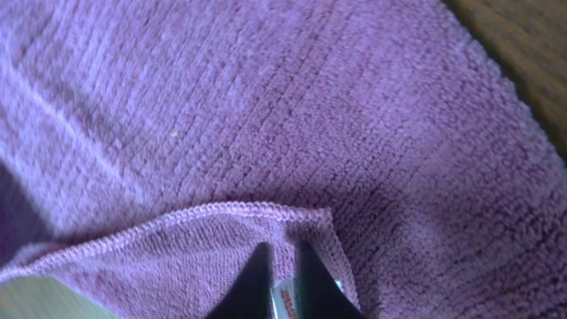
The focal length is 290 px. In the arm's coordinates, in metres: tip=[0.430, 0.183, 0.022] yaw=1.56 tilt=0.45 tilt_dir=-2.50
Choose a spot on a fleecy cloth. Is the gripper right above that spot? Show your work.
Fleecy cloth: pixel (337, 105)
Spot straight below the gripper: (296, 240)
Offset right in the picture ≈ 0.014 m
Offset up in the picture ≈ 0.054 m
Picture right, in the arm's axes = (cos(yaw), sin(yaw)) = (cos(1.56), sin(1.56)) = (0.011, 1.000)
Picture up, in the arm's axes = (-sin(yaw), cos(yaw)) = (-1.000, 0.011)
Move = offset right × picture right + offset up × picture up = 0.014 × (0.011, 1.000) + 0.054 × (-1.000, 0.011) = (-0.054, 0.015) m
Target = tip + move = (0.430, 0.183) + (-0.054, 0.015) = (0.376, 0.198) m
Length of the move = √((-0.054)² + 0.015²) = 0.056 m
Lined up (within 0.02 m)? 0.056 ≥ 0.02, so no
